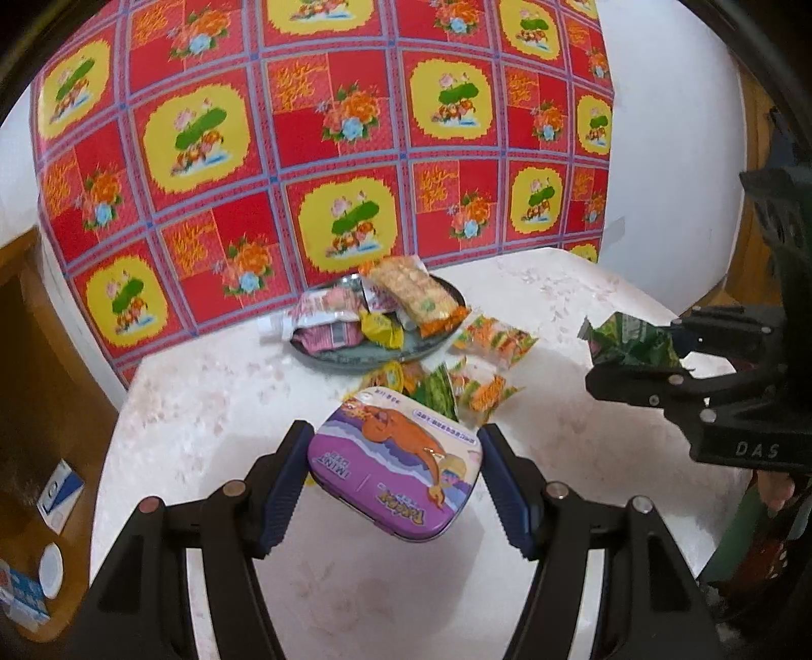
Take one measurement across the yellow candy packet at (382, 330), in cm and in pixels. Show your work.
Physical span: about 4.1 cm
Edge pixels: (361, 319), (403, 341)
Apparent span = sqrt((403 - 361)^2 + (341 - 319)^2) = 47 px
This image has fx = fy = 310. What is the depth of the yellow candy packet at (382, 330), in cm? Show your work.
Depth = focal length * physical span / apparent span = 310 * 4.1 / 47 = 27.0 cm
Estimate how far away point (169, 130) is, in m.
0.191
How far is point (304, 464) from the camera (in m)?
0.101
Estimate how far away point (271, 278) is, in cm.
33.6
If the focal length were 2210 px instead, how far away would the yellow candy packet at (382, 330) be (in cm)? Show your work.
Depth = focal length * physical span / apparent span = 2210 * 4.1 / 47 = 192.8 cm
